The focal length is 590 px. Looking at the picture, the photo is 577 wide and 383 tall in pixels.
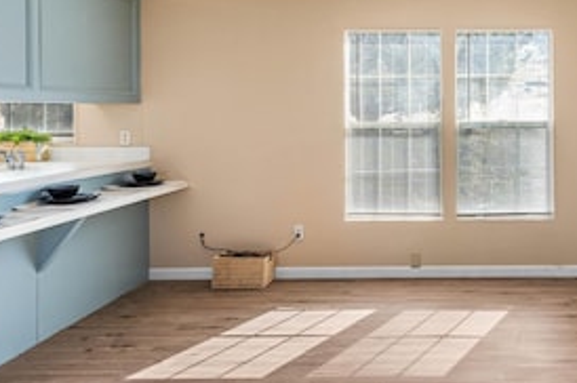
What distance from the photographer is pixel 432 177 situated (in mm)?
4836

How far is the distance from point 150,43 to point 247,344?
8.79 ft

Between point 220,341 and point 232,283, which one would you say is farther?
point 232,283

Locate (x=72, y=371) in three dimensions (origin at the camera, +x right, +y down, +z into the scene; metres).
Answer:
(-1.07, 0.92, 3.70)

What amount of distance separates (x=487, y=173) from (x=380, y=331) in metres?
1.71

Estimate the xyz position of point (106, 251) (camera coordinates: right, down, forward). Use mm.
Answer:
(-1231, 388, 4836)

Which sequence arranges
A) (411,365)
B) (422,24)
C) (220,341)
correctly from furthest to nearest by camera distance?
1. (422,24)
2. (220,341)
3. (411,365)

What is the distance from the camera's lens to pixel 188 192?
5272 mm

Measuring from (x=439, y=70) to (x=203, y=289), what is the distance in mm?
2564

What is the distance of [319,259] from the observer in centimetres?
509

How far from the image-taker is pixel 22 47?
4058 mm

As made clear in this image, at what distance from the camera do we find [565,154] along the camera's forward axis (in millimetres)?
4502

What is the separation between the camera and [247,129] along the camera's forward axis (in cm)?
510

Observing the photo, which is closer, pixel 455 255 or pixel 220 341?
pixel 220 341

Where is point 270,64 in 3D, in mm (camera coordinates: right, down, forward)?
(-124, -1072, 4994)

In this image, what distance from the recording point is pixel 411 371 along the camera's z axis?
127 inches

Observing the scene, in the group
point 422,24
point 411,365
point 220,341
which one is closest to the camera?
point 411,365

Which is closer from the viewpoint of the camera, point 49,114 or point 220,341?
point 220,341

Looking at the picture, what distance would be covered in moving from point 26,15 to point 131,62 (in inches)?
44.9

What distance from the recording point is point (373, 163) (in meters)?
4.93

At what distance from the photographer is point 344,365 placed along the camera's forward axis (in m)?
3.39

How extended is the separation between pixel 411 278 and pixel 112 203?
2.30m

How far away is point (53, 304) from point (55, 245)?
1.30ft
